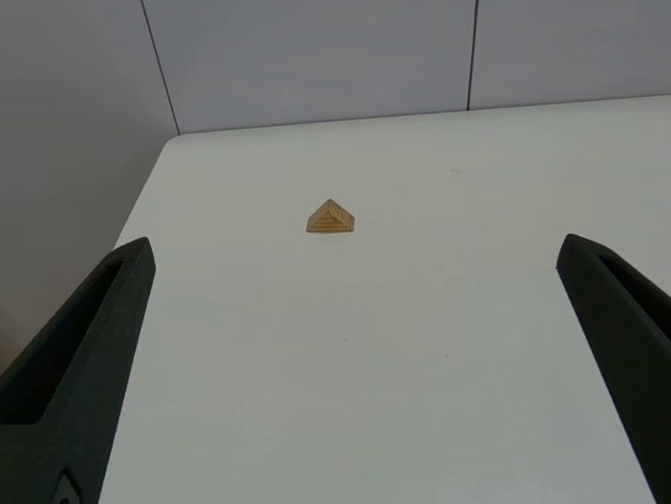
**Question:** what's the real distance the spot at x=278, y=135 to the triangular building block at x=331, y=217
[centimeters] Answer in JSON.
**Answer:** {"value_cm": 22.7}

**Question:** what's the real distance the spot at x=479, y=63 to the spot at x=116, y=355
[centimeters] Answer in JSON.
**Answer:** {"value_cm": 69.6}

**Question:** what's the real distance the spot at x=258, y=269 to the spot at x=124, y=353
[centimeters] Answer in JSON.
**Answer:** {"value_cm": 40.8}

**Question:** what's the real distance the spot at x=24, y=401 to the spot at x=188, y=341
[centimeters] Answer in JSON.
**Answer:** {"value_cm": 36.9}

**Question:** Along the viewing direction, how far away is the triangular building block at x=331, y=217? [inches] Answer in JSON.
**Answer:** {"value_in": 21.2}

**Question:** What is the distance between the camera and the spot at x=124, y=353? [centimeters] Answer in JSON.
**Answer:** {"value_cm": 9.7}

